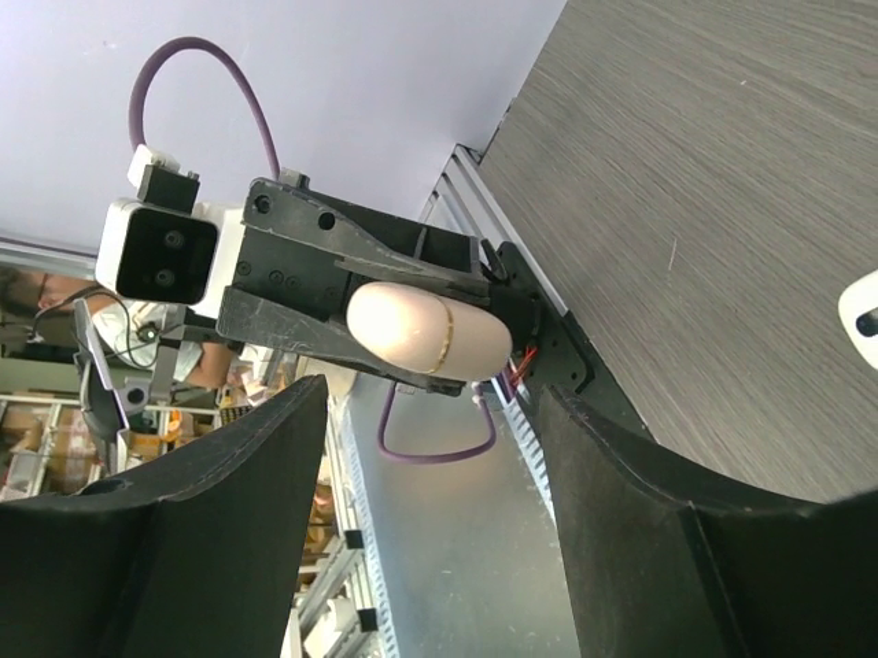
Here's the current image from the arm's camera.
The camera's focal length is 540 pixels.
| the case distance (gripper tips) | 17 mm |
